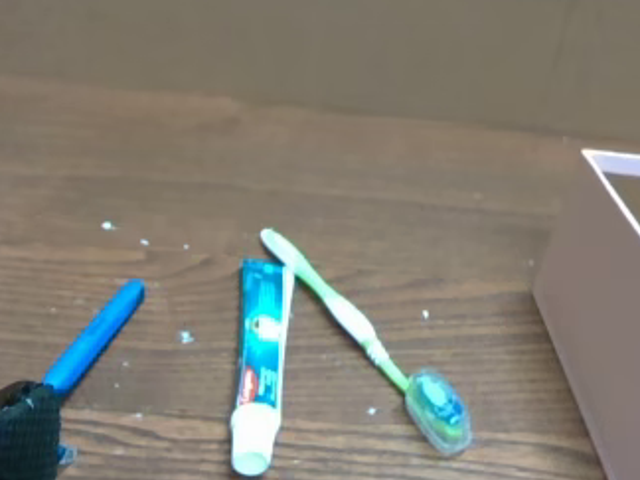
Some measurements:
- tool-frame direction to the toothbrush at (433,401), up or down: Down.
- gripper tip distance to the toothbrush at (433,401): 21.5 cm.
